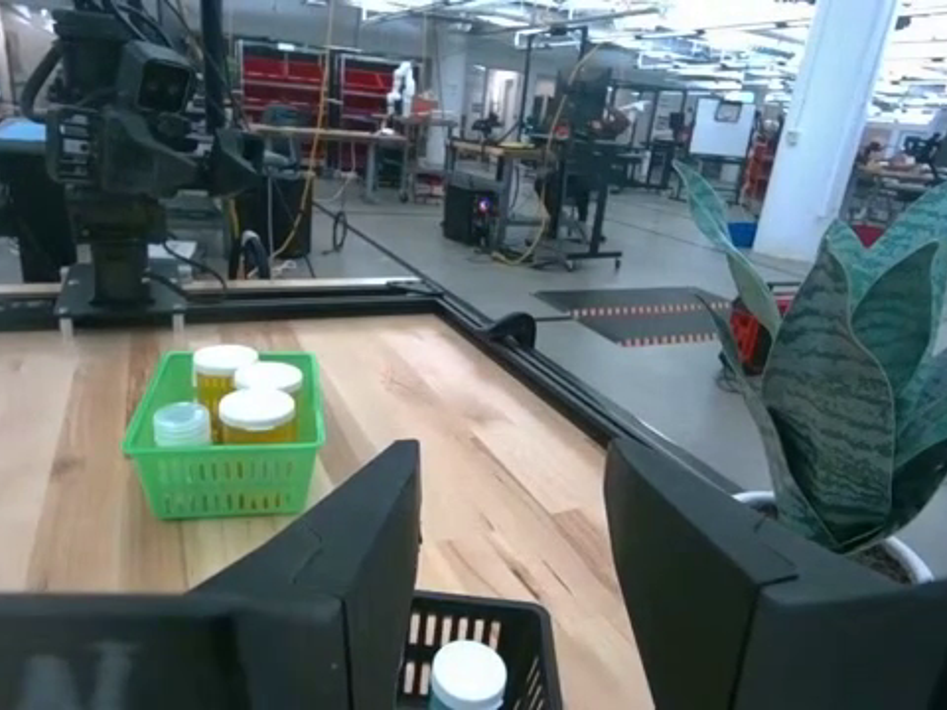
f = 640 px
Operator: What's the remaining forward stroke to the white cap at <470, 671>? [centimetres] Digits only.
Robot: 8.4
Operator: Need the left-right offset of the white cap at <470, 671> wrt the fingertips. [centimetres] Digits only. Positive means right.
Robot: -0.3
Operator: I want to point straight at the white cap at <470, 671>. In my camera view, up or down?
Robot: down
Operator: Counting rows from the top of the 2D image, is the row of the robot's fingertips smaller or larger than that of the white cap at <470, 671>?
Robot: smaller
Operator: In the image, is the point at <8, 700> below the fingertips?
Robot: yes
